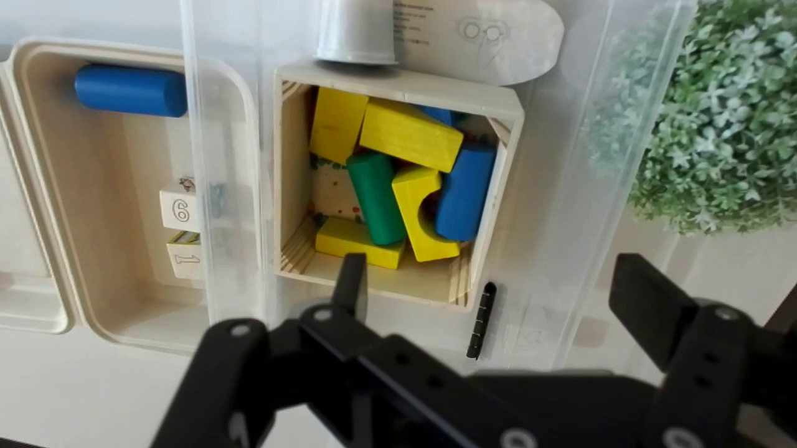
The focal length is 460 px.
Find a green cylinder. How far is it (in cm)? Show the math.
Position in the image: (369, 167)
Endpoints: (364, 152), (395, 243)
Size in pixels = sqrt((395 - 364)^2 + (243 - 152)^2) = 96 px
Physical size: about 6.4 cm
Depth = focal length * physical size / size in pixels = 460 * 6.4 / 96 = 30.7 cm
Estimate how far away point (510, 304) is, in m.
0.365
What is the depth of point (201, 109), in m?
0.207
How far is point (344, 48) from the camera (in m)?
0.244
